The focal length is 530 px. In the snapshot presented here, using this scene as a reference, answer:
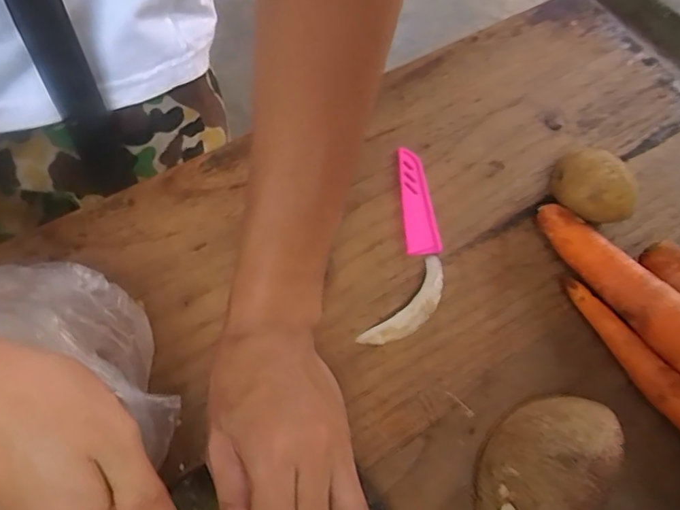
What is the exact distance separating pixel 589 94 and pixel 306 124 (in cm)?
32.4

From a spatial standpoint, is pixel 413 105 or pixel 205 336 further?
pixel 413 105

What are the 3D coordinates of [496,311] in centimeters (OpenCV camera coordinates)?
(10.9, 3.9, 36.7)

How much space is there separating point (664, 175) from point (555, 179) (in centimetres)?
11.7

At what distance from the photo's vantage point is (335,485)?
26.2 centimetres

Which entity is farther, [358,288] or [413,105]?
[413,105]

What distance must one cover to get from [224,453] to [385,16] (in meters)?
0.235

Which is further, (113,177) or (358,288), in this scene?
(113,177)

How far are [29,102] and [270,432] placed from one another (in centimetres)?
29.7

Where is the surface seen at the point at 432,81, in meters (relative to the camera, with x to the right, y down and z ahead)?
(0.081, -0.150, 0.459)

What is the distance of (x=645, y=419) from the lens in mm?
347

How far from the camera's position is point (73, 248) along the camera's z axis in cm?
36.0

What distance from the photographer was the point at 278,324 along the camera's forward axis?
28.8cm

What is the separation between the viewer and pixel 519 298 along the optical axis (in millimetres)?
374

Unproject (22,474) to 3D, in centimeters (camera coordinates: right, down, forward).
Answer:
(-12.5, 8.7, 21.4)

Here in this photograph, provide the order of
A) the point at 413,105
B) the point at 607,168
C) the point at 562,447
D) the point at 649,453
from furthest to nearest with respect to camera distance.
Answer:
the point at 413,105
the point at 607,168
the point at 649,453
the point at 562,447

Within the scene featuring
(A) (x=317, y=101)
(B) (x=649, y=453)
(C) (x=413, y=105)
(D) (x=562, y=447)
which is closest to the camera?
(A) (x=317, y=101)

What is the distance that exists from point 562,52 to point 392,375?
13.78 inches

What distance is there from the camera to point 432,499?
31.5 centimetres

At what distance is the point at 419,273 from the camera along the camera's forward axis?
14.56 inches

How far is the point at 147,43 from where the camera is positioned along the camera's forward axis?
1.334ft

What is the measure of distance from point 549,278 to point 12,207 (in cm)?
49.0

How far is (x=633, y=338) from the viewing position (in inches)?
13.82
